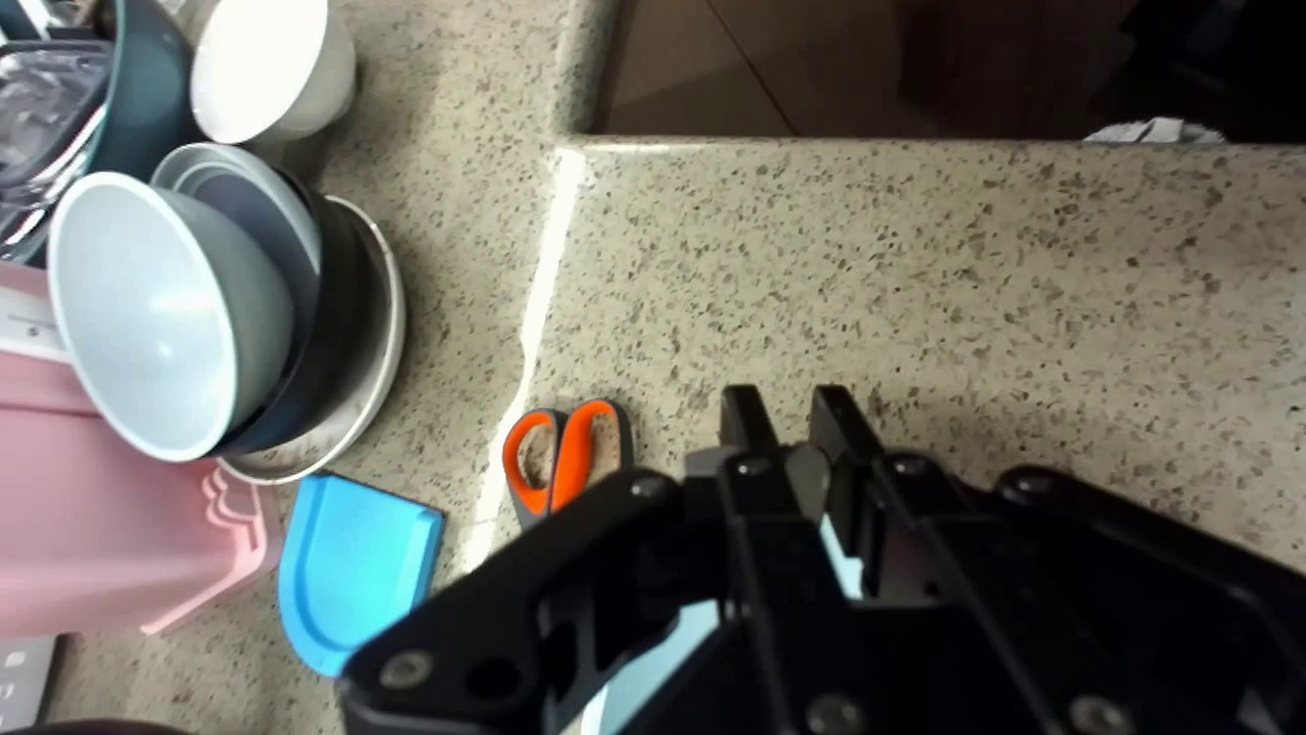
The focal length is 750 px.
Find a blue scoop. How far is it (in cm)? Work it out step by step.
Position in the image: (364, 534)
Endpoints: (329, 676), (375, 490)
Apparent span = √((375 - 329)² + (676 - 490)²) = 192 px
True span ≈ 10.2 cm
Distance = focal length × true span / apparent span = 750 × 10.2 / 192 = 39.8 cm
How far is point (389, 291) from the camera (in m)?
0.42
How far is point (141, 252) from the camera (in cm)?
40.2
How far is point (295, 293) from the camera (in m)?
0.40
